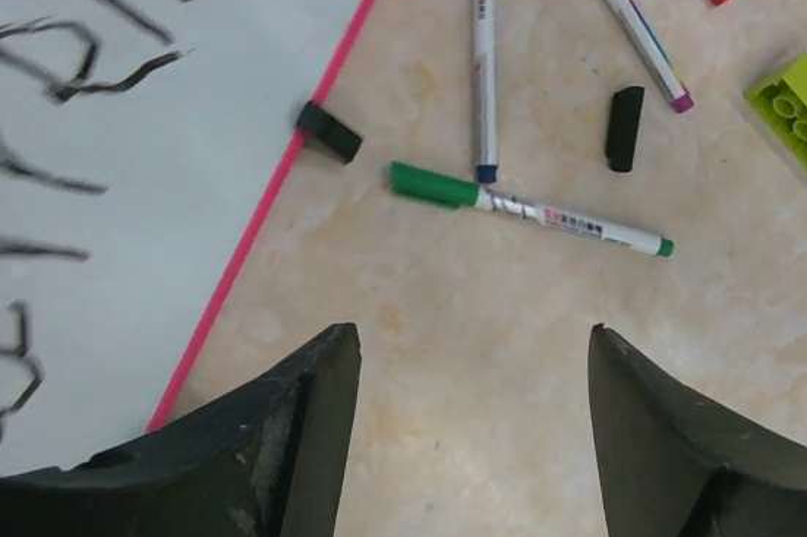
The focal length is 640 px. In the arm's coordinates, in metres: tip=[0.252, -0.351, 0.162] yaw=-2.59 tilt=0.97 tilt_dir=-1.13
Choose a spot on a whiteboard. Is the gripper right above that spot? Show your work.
Whiteboard: pixel (84, 54)
Spot straight below the gripper: (419, 332)
Error right in the image ≈ -0.113 m
Error up in the image ≈ 0.089 m
Image right, in the arm's axes = (cos(yaw), sin(yaw)) = (cos(-2.59), sin(-2.59)) = (-0.852, -0.524)
Image up, in the arm's axes = (-sin(yaw), cos(yaw)) = (0.524, -0.852)
Move = error right · image right + error up · image up = -0.113 · (-0.852, -0.524) + 0.089 · (0.524, -0.852) = (0.143, -0.017) m
New position = tip + move = (0.252, -0.351) + (0.143, -0.017) = (0.395, -0.368) m
Distance to move = √(0.143² + (-0.017)²) = 0.144 m
Lined up (within 0.02 m)? 0.144 ≥ 0.02, so no
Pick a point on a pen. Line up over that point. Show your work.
Pen: pixel (489, 37)
Spot straight below the gripper: (419, 332)
Error right in the image ≈ 0.031 m
Error up in the image ≈ 0.138 m
Image right, in the arm's axes = (cos(yaw), sin(yaw)) = (cos(-2.59), sin(-2.59)) = (-0.852, -0.524)
Image up, in the arm's axes = (-sin(yaw), cos(yaw)) = (0.524, -0.852)
Move = error right · image right + error up · image up = 0.031 · (-0.852, -0.524) + 0.138 · (0.524, -0.852) = (0.046, -0.134) m
New position = tip + move = (0.252, -0.351) + (0.046, -0.134) = (0.298, -0.485) m
Distance to move = √(0.046² + (-0.134)²) = 0.142 m
Lined up already (within 0.02 m)? 0.142 ≥ 0.02, so no
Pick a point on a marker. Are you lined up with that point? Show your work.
Marker: pixel (419, 183)
Spot straight below the gripper: (419, 332)
Error right in the image ≈ -0.002 m
Error up in the image ≈ 0.068 m
Image right, in the arm's axes = (cos(yaw), sin(yaw)) = (cos(-2.59), sin(-2.59)) = (-0.852, -0.524)
Image up, in the arm's axes = (-sin(yaw), cos(yaw)) = (0.524, -0.852)
Move = error right · image right + error up · image up = -0.002 · (-0.852, -0.524) + 0.068 · (0.524, -0.852) = (0.037, -0.057) m
New position = tip + move = (0.252, -0.351) + (0.037, -0.057) = (0.289, -0.408) m
Distance to move = √(0.037² + (-0.057)²) = 0.068 m
Lined up (within 0.02 m)? 0.068 ≥ 0.02, so no
